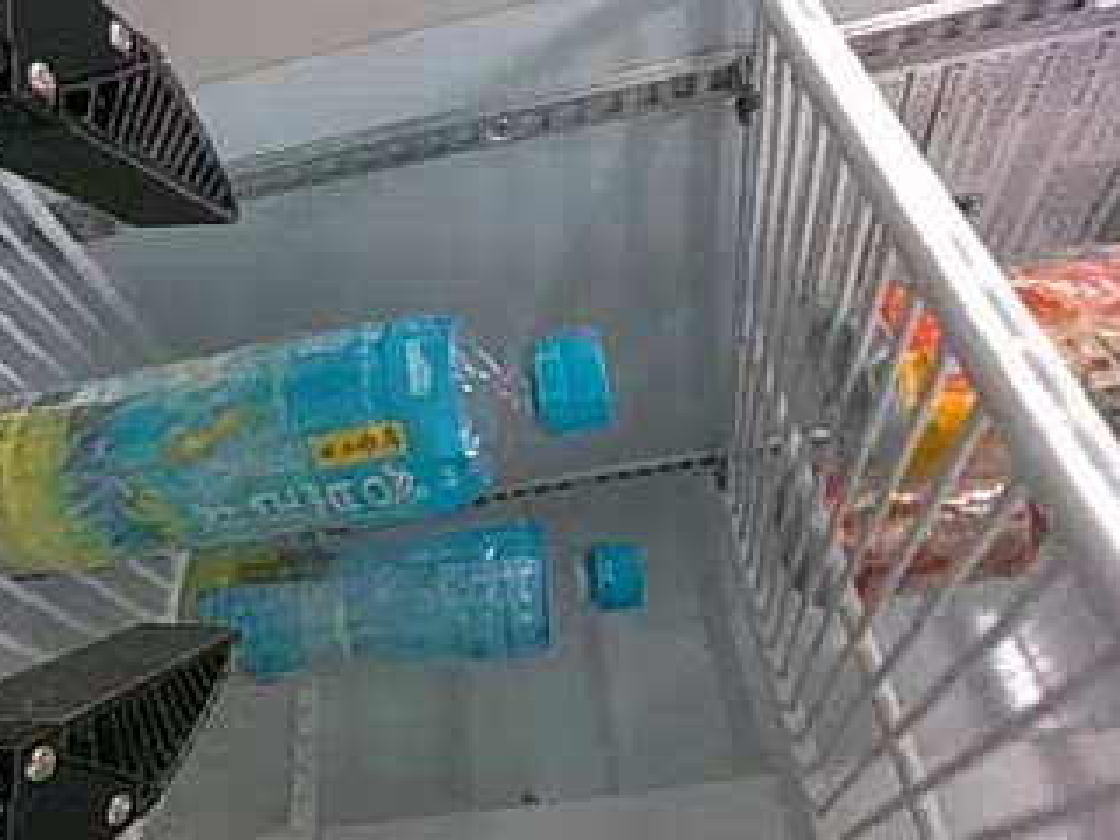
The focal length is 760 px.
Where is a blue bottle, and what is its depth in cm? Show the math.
Position in the image: (320, 432)
Endpoints: (273, 343), (304, 529)
Span in pixels = sqrt((304 - 273)**2 + (529 - 343)**2) = 189 px
Real span ~ 6.0 cm
Depth = focal length * real span / span in pixels = 760 * 6.0 / 189 = 24.1 cm
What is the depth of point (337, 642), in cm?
33.2
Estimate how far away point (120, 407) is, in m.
0.241
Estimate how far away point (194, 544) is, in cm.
24.8
